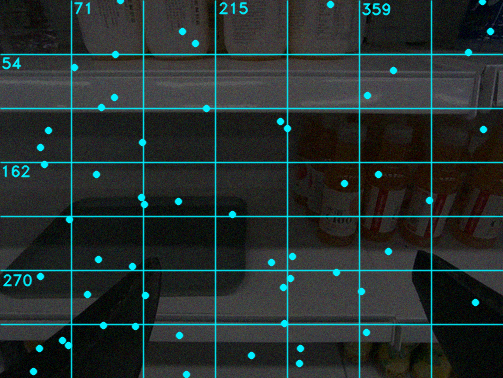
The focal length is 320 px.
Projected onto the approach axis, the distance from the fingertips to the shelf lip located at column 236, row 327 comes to 7.0 inches.
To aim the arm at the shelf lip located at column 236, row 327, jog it 1.5 inches left and 10.4 inches down.
